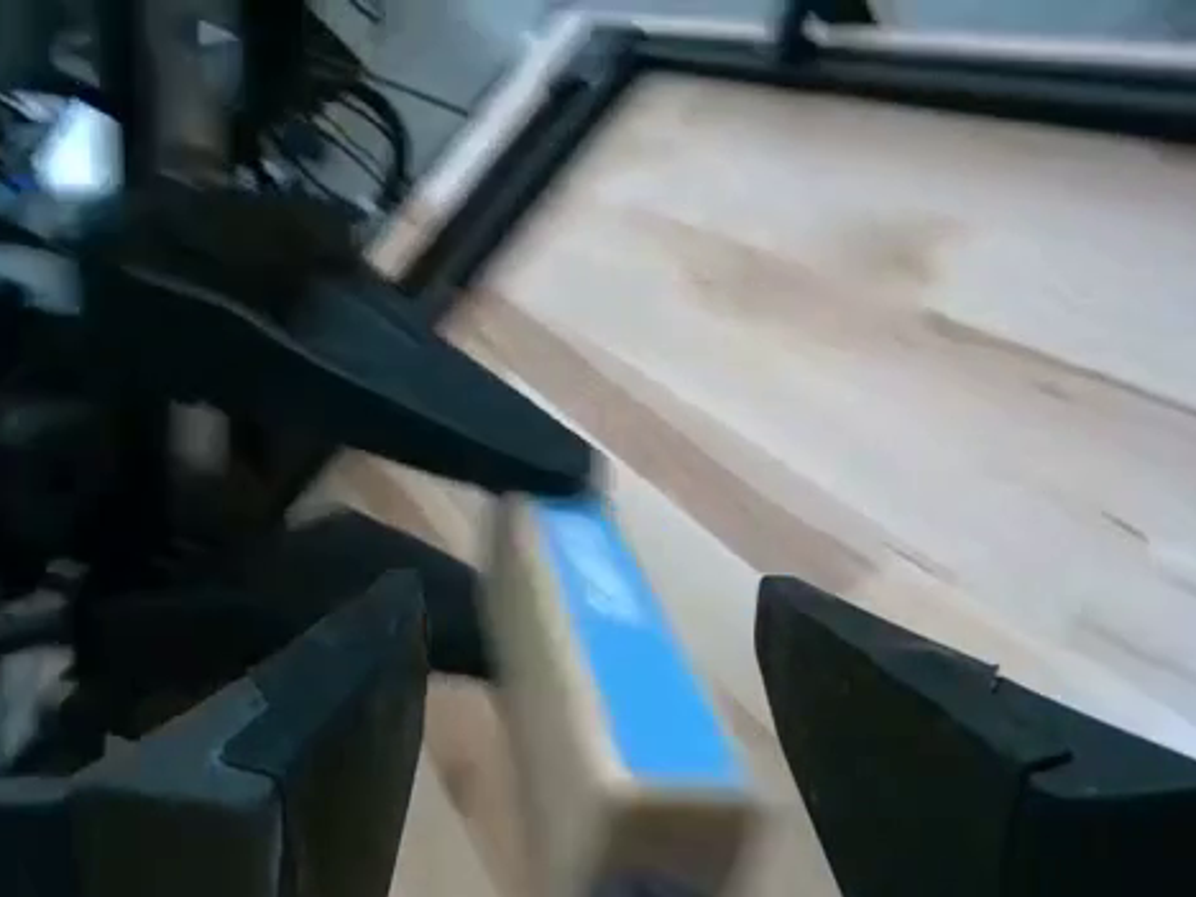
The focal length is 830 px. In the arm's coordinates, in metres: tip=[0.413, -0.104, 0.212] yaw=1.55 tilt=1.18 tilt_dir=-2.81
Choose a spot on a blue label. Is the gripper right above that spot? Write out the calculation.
Blue label: pixel (617, 670)
Spot straight below the gripper: (598, 605)
Error right in the picture ≈ 0.011 m
Error up in the picture ≈ -0.018 m
Picture right, in the arm's axes = (cos(yaw), sin(yaw)) = (cos(1.55), sin(1.55)) = (0.021, 1.000)
Picture up, in the arm's axes = (-sin(yaw), cos(yaw)) = (-1.000, 0.021)
Move = error right × picture right + error up × picture up = 0.011 × (0.021, 1.000) + (-0.018) × (-1.000, 0.021) = (0.018, 0.011) m
Target = tip + move = (0.413, -0.104) + (0.018, 0.011) = (0.431, -0.093) m
Distance to move = √(0.018² + 0.011²) = 0.021 m
Lined up (within 0.02 m)? 0.021 ≥ 0.02, so no
